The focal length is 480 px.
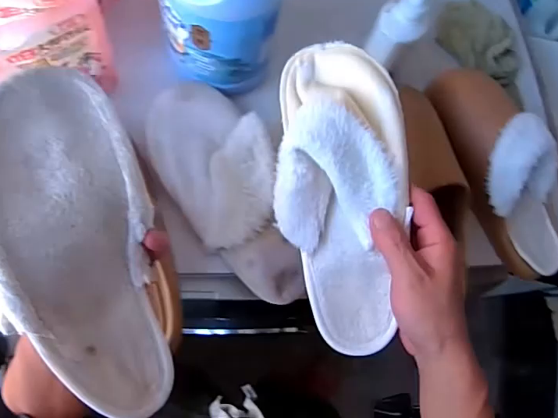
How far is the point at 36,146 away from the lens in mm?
257

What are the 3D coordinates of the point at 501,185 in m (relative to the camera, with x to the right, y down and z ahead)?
(0.225, -0.025, 0.442)

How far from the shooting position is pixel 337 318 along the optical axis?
0.38m

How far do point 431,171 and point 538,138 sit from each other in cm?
13.9

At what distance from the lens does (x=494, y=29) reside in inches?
21.10

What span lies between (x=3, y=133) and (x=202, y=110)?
0.24 m

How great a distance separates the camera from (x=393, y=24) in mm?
423

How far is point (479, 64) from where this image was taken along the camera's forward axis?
0.54 m

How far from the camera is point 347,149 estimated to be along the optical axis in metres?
0.34

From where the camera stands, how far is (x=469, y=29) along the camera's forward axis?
550mm

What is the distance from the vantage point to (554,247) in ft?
1.60

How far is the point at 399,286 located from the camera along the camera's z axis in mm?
333

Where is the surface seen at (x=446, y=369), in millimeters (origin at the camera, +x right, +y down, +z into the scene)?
(127, 113, 323)

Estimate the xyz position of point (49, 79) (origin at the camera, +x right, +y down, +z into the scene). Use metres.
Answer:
(-0.139, -0.083, 0.265)
